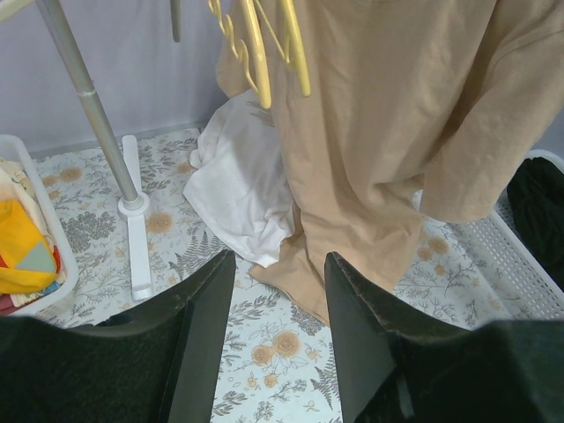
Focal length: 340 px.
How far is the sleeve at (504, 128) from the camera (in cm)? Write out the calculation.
Actual span ~ 6.6 cm
Edges: (472, 107), (530, 146)
Span in the image = sqrt((530 - 472)**2 + (146 - 107)**2) = 70 px
Depth = focal length * actual span / span in the image = 340 * 6.6 / 70 = 32.1 cm
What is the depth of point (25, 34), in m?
0.550
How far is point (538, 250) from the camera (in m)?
0.645
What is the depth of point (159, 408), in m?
0.070
